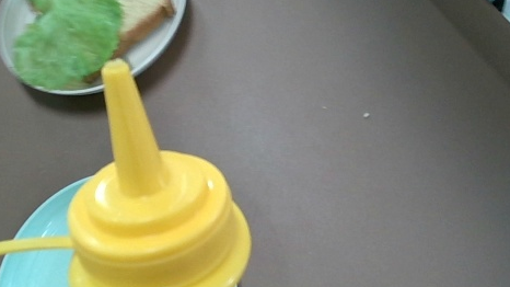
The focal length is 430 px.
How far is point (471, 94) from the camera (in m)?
0.350
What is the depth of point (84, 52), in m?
0.388
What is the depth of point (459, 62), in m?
0.360
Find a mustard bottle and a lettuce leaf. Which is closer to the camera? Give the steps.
Mustard bottle: at (162, 238), depth ≈ 8.4 cm
Lettuce leaf: at (71, 38), depth ≈ 39.0 cm
Compare the depths: 8.4 < 39.0
Closer: mustard bottle
